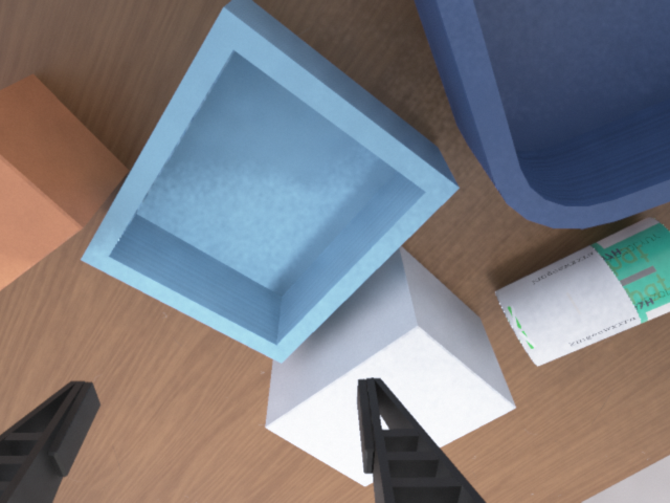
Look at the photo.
Tell me: the tray @ (267, 189) or the spot at pixel (129, 418), which is nearer the camera? Answer: tray @ (267, 189)
Tell me: the spot at pixel (302, 55) or the spot at pixel (447, 363), which is nearer the camera? Answer: spot at pixel (302, 55)
Tell me: the spot at pixel (115, 2) or the spot at pixel (105, 316), which is nearer the camera? Answer: spot at pixel (115, 2)
Tell me: the block @ (394, 346) or the spot at pixel (529, 246), which is nearer the camera? Answer: block @ (394, 346)
What distance separates the battery @ (601, 290) from the camera? (Unit: centimetres) Digits only. Answer: 17.3
Range to the spot at pixel (442, 406)? (Unit: centimetres) Digits only. Answer: 17.5
